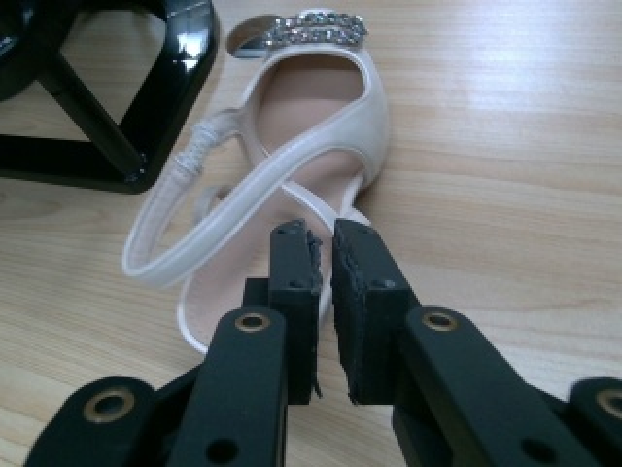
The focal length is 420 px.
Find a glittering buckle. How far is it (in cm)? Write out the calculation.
Position in the image: (311, 28)
Edges: (266, 32), (363, 27)
Size in the image = sqrt((363 - 266)^2 + (32 - 27)^2) = 97 px
Actual size ≈ 5.4 cm
Depth = focal length * actual size / size in the image = 420 * 5.4 / 97 = 23.4 cm
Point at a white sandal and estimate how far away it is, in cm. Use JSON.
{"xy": [304, 90], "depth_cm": 23.5}
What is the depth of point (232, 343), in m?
0.066
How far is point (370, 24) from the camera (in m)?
0.291
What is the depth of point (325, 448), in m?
0.170
